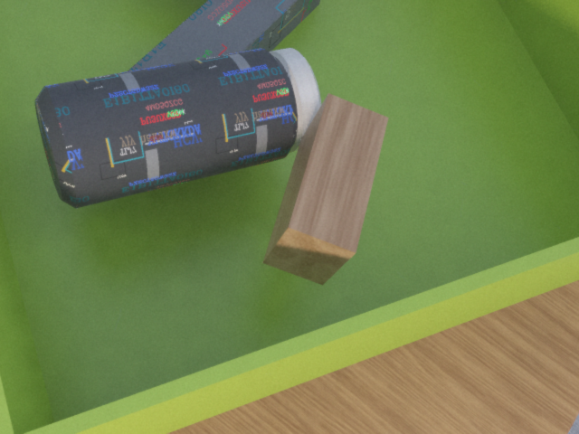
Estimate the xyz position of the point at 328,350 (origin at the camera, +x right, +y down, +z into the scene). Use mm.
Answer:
(18, 61, 317)

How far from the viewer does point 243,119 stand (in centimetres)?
36.4

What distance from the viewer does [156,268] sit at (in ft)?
1.365

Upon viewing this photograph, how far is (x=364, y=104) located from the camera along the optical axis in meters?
0.483

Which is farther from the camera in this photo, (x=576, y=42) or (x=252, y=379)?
(x=576, y=42)

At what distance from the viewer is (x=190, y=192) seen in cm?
43.9

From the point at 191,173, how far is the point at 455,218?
0.186 meters

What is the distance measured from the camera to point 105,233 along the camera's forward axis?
0.420m

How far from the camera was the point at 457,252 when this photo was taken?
17.65 inches

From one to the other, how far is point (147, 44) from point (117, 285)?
17.3 cm

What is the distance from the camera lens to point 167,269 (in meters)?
0.417

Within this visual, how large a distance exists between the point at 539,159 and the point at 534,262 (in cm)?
18.5

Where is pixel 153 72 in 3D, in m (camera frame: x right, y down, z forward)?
(-0.071, -0.075, 0.359)

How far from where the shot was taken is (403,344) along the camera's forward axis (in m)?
0.416

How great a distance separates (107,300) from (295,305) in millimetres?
111

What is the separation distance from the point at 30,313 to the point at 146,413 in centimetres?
14.4

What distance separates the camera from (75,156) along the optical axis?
332mm

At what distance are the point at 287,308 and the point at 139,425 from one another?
0.131 metres

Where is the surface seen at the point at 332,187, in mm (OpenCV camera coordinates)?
(20, -14, 328)
